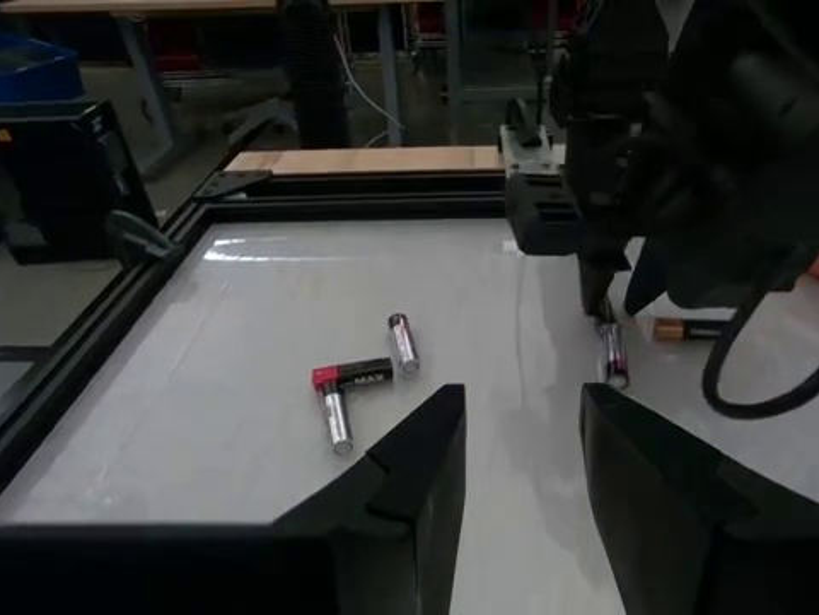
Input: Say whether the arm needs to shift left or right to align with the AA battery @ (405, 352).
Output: left
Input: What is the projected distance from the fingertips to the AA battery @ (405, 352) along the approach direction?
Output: about 22.1 cm
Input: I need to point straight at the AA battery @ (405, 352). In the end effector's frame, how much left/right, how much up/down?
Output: left: 5.0 cm / down: 8.7 cm
